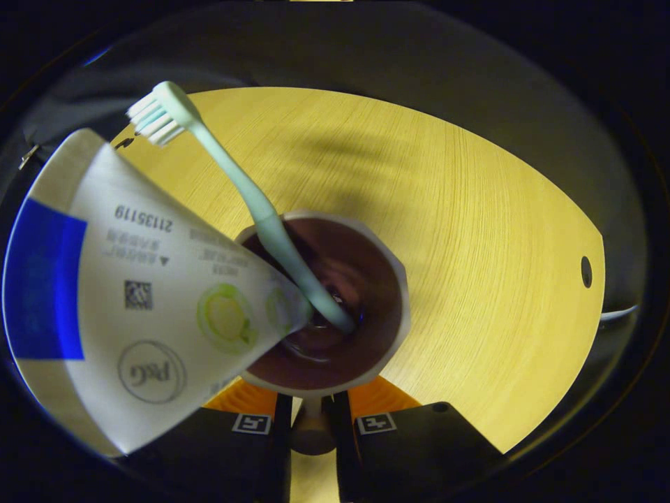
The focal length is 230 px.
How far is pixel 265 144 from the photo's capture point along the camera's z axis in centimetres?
22.5

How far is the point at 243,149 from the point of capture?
22.4 centimetres

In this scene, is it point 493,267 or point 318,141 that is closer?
point 493,267

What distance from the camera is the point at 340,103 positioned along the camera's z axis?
0.825 ft

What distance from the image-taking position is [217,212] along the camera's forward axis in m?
0.197

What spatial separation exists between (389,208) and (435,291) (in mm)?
91

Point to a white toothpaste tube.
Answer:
(141, 307)

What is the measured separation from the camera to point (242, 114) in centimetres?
25.1

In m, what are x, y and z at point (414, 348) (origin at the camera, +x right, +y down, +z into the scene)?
(0.065, 0.086, 0.156)

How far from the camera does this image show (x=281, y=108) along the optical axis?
0.822 ft

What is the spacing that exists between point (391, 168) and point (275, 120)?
0.168 metres

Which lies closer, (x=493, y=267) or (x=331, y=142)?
(x=493, y=267)

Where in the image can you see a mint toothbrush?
[252,203]

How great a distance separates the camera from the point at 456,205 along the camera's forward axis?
198mm

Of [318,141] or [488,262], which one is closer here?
[488,262]

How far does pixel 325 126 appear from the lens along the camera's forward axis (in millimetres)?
233

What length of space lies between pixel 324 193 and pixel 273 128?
0.133m

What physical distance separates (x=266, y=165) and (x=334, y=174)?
7.3 cm

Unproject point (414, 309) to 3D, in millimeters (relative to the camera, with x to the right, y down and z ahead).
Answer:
(64, 52, 167)
